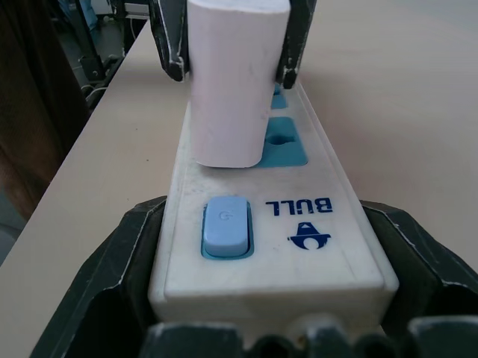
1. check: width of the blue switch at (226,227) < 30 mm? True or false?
True
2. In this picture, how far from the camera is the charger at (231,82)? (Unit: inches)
2.9 in
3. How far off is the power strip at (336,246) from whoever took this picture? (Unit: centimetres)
7.1 cm
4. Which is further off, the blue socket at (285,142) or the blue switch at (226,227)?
The blue socket
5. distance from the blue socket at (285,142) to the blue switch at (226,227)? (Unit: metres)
0.047 m
